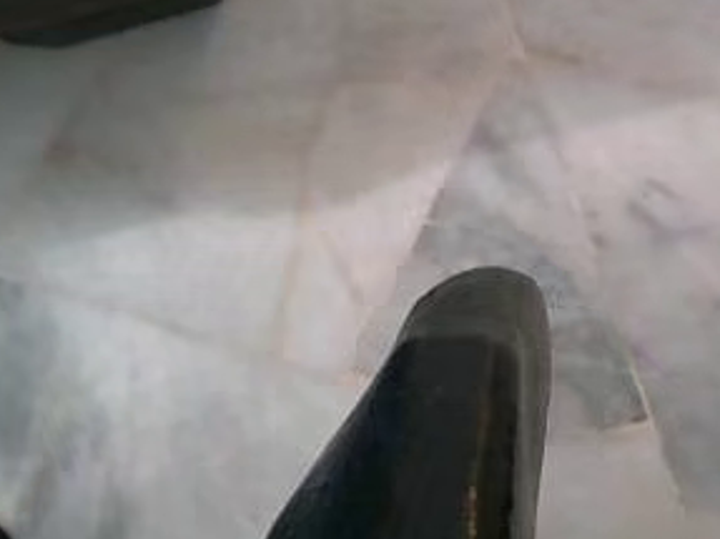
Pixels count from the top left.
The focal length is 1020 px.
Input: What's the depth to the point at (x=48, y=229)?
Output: 707 millimetres
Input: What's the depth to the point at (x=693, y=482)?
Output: 632 millimetres
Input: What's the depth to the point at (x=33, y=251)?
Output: 707 millimetres
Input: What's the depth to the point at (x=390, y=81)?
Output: 680 millimetres
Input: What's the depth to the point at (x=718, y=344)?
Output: 636 millimetres
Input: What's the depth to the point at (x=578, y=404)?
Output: 651 millimetres
